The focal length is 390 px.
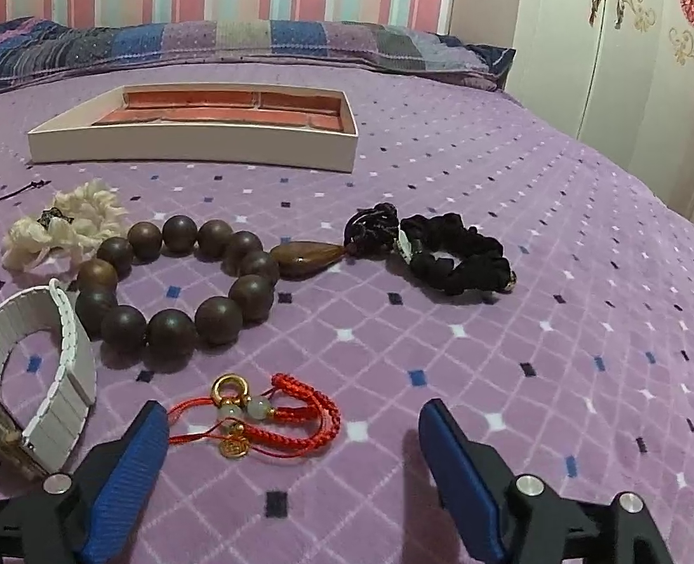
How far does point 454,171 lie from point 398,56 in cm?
94.7

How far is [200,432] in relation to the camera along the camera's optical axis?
11.6 cm

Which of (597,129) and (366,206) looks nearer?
(366,206)

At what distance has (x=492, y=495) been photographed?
0.233 feet

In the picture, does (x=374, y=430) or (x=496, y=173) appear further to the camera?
(x=496, y=173)

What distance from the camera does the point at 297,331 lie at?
164 mm

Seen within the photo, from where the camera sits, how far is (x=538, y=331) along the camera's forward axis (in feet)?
0.601

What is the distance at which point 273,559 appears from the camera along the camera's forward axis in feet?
0.288

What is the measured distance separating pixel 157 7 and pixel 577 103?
5.944 ft

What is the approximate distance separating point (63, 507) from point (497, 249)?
0.226 meters

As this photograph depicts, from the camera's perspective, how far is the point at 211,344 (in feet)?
0.491

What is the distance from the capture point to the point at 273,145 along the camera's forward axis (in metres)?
0.318

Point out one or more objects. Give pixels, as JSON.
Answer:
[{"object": "black ruffled scrunchie", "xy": [456, 263]}, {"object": "dark wooden bead bracelet", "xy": [176, 288]}]

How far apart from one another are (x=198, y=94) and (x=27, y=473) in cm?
54.2

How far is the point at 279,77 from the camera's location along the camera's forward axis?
30.63 inches

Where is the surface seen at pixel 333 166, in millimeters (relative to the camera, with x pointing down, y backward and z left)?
(-101, -333, 10)

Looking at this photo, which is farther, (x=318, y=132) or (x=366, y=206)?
(x=318, y=132)

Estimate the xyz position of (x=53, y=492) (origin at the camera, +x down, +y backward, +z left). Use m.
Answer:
(0.044, -0.055, 0.059)
